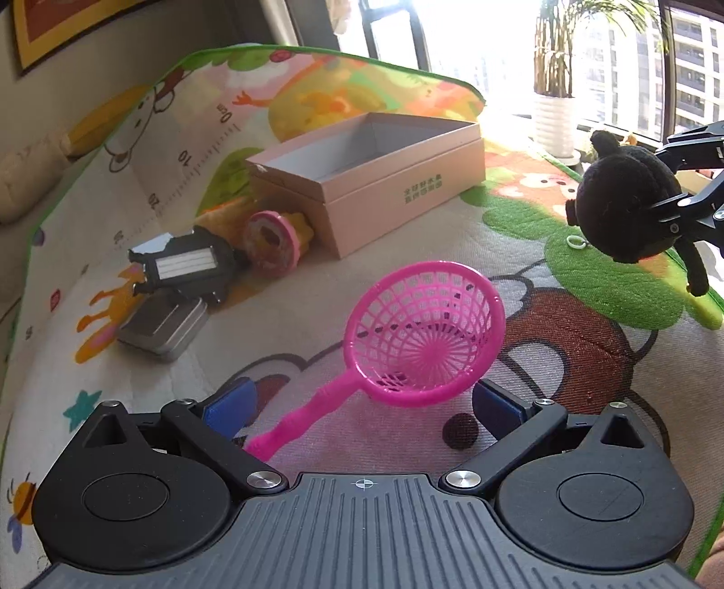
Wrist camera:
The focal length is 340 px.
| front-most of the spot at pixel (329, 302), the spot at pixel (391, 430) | the spot at pixel (391, 430) |
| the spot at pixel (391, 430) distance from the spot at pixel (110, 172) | 74.3cm |
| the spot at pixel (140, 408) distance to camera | 19.2cm |
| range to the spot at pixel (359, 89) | 50.1cm |
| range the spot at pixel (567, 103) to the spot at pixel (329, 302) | 184.6cm |
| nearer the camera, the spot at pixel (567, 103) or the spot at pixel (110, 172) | the spot at pixel (110, 172) |
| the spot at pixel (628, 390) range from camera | 13.4cm |
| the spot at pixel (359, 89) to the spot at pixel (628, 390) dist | 56.6cm |
